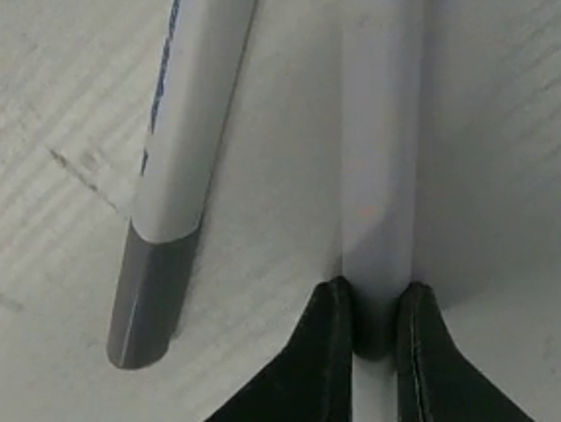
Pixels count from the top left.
[request] Estimate the camera's range to the spot at pixel (508,318). Reply in plain English.
[reply] Around 0.15 meters.
[request] Estimate the camera's range to the spot at pixel (347,46). Reply in plain English.
[reply] Around 0.13 meters.
[request] Estimate the camera's range to the spot at pixel (532,48). Reply in plain English.
[reply] Around 0.13 meters.
[request] Estimate the camera's range to the spot at pixel (128,239). Reply in plain English.
[reply] Around 0.15 meters.
[request] Estimate the camera's range to the spot at pixel (209,111). Reply in plain English.
[reply] Around 0.14 meters.
